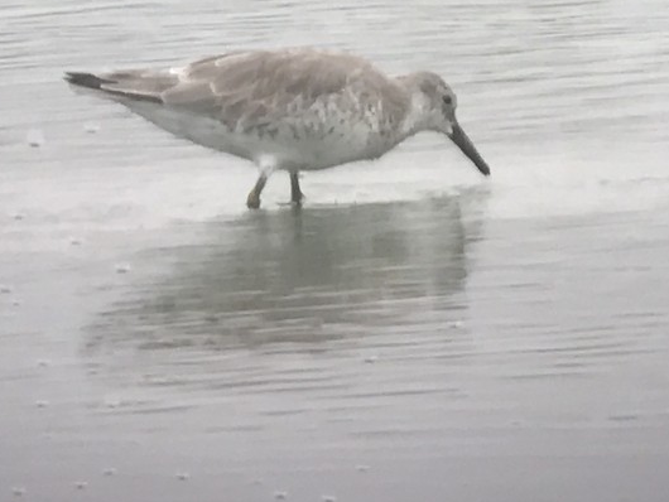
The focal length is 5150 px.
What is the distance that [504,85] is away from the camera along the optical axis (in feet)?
69.7

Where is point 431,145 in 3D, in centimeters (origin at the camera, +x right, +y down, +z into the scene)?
(40, -43, 2122)

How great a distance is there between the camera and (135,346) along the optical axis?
1594 centimetres

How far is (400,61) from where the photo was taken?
71.3ft

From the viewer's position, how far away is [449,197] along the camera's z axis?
19111 millimetres

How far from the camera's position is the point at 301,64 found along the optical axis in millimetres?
19788

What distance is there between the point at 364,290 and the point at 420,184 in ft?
9.38

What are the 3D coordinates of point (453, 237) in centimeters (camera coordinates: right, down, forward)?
(41, -5, 1789)

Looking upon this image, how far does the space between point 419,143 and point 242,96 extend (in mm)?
2173

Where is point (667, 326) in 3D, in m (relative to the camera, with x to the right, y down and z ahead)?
(1.01, 0.23, 15.65)

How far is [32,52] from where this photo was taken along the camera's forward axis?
73.4 ft

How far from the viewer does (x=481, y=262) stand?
1713 cm

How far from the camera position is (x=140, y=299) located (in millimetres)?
16891

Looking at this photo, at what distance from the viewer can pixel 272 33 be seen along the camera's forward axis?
22456 millimetres
